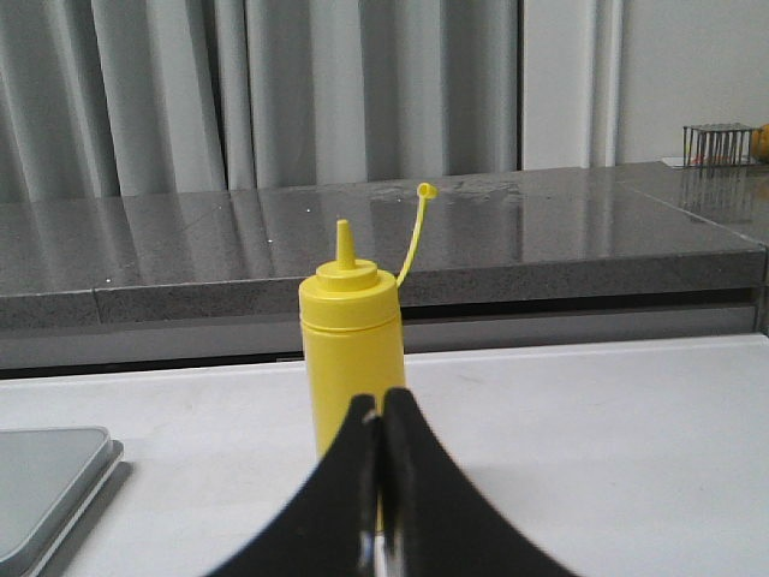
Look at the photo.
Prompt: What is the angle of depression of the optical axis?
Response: 19 deg

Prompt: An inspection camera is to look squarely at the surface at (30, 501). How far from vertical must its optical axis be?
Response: 4 deg

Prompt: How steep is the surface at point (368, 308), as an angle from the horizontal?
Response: 84 deg

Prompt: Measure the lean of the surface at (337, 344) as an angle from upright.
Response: 1 deg

